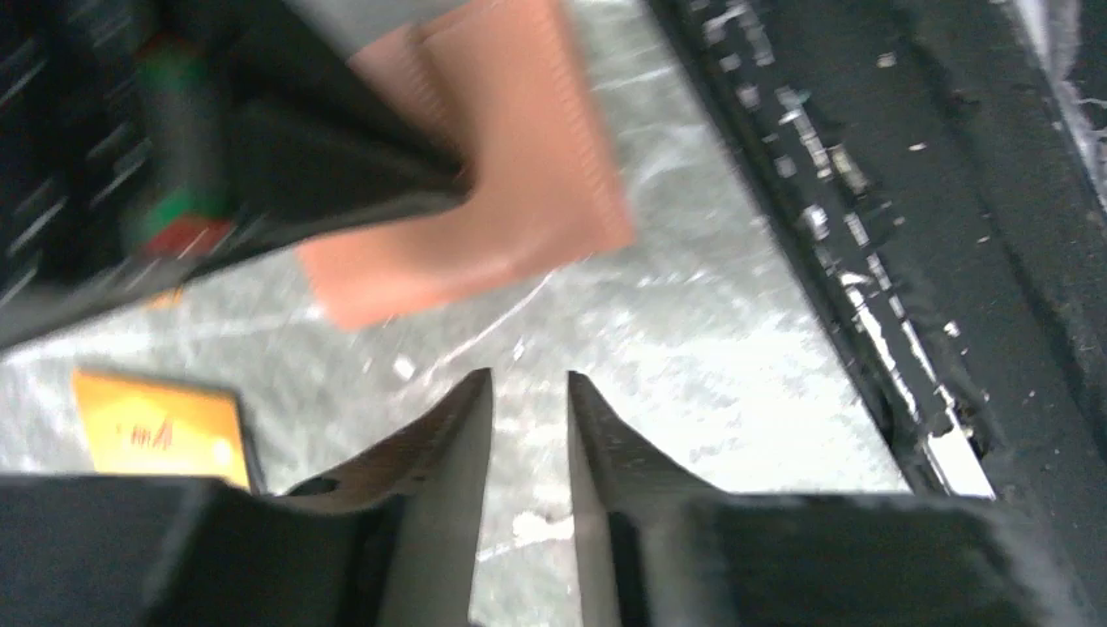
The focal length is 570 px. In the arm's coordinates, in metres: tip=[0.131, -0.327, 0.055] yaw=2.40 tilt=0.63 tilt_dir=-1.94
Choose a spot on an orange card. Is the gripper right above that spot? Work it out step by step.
Orange card: at (163, 430)
Spot straight below the gripper: (568, 330)
Offset right in the picture ≈ -0.179 m
Offset up in the picture ≈ -0.062 m
Picture right, in the arm's axes = (cos(yaw), sin(yaw)) = (cos(2.40), sin(2.40)) = (-0.737, 0.675)
Picture up, in the arm's axes = (-sin(yaw), cos(yaw)) = (-0.675, -0.737)
Move = offset right × picture right + offset up × picture up = -0.179 × (-0.737, 0.675) + (-0.062) × (-0.675, -0.737) = (0.174, -0.075) m
New position = tip + move = (0.131, -0.327) + (0.174, -0.075) = (0.305, -0.402) m
Distance to move = √(0.174² + (-0.075)²) = 0.189 m
Lined up (within 0.02 m)? 0.189 ≥ 0.02, so no
